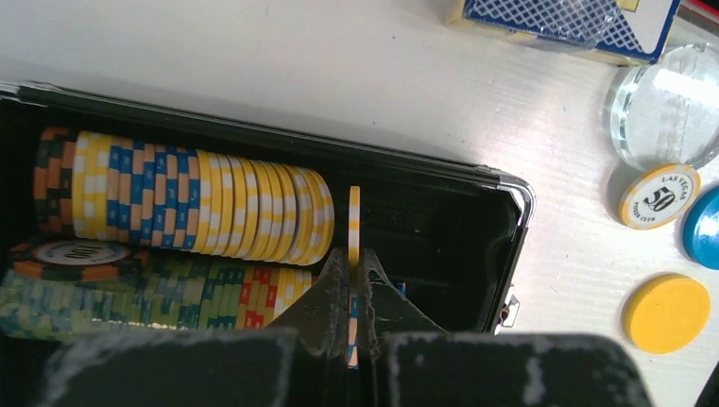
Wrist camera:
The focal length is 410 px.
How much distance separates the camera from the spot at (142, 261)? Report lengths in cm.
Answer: 14.4
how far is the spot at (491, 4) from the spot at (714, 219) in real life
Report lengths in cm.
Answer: 17.6
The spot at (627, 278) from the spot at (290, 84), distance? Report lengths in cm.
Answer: 21.1
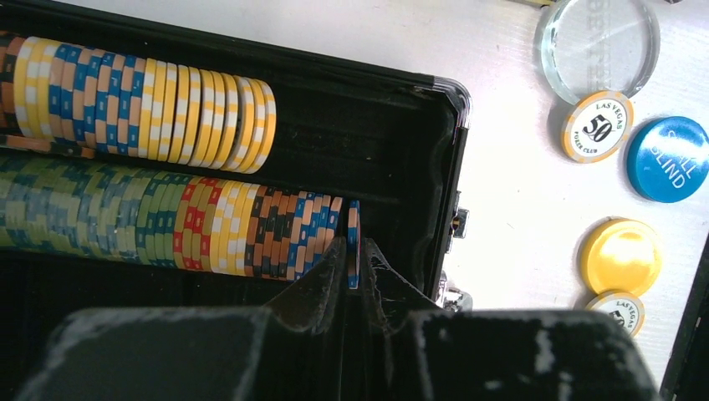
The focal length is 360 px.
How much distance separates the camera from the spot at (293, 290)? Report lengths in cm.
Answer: 9.0
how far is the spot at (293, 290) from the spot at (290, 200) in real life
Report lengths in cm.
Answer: 6.3
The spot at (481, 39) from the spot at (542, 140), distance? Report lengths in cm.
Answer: 6.5
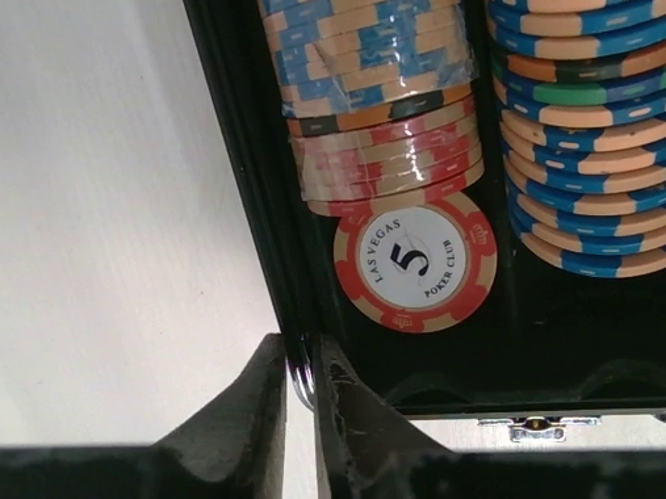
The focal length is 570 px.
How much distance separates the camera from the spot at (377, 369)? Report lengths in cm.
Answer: 14.6
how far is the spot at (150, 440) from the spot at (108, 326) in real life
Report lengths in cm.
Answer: 5.3
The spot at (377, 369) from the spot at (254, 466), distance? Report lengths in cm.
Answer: 8.7
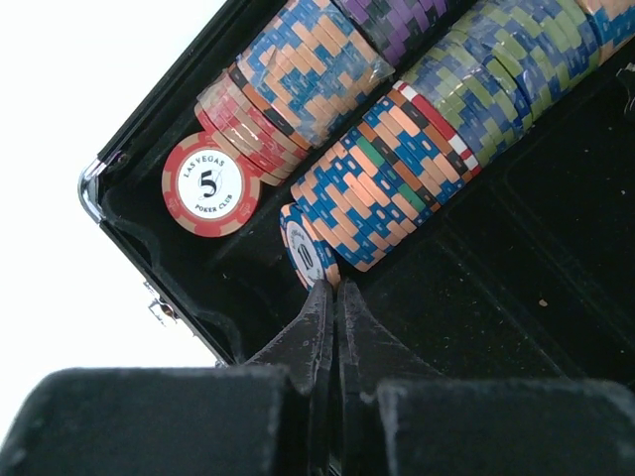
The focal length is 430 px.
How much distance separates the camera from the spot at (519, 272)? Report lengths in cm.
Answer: 15.8
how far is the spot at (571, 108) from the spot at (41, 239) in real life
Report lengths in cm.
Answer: 23.4
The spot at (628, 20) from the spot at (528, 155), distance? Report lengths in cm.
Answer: 5.0
